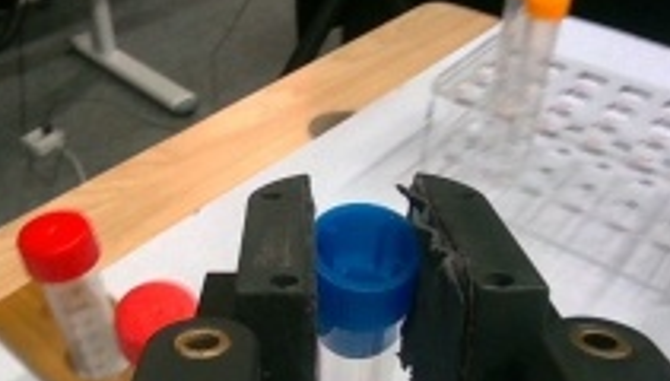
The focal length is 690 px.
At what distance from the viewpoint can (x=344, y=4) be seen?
161.3cm

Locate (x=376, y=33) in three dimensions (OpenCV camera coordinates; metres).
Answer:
(0.037, -0.144, 0.642)

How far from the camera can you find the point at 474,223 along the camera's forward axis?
0.09 meters

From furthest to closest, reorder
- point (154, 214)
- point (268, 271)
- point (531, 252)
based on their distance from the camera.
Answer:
point (154, 214), point (531, 252), point (268, 271)

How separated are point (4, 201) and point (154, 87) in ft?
1.56

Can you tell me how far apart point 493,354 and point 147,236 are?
36.1 centimetres

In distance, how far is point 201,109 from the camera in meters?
1.69

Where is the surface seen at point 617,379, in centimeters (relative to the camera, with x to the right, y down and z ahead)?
(2.7, 1.8, 6.6)

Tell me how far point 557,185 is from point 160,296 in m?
0.28

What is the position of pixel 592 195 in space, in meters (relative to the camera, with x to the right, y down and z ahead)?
(0.138, 0.003, 0.380)

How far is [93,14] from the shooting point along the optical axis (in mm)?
1741

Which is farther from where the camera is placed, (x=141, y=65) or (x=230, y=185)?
(x=141, y=65)

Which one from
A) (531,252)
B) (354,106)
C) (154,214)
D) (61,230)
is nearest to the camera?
(61,230)

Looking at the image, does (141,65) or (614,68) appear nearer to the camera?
(614,68)

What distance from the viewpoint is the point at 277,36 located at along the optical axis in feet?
6.62

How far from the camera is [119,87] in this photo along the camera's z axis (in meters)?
1.75

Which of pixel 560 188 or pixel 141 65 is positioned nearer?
pixel 560 188

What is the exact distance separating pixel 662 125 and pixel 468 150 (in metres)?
0.10

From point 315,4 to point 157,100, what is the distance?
446 millimetres

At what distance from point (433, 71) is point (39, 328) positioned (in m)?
0.40

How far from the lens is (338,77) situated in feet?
1.89

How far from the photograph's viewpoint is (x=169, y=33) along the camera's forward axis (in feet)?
6.57

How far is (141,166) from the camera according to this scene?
469mm
